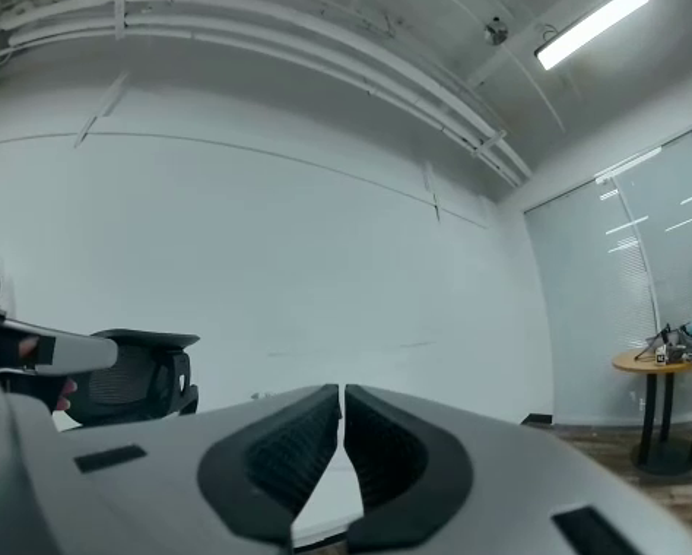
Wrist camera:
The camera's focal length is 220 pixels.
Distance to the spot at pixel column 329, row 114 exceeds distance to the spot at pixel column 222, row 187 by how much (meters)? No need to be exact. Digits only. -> 0.5
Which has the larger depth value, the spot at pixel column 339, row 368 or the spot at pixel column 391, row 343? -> spot at pixel column 391, row 343
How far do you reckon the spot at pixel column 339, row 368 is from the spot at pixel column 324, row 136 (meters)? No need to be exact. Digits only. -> 1.5
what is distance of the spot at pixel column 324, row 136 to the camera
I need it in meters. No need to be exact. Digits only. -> 1.4
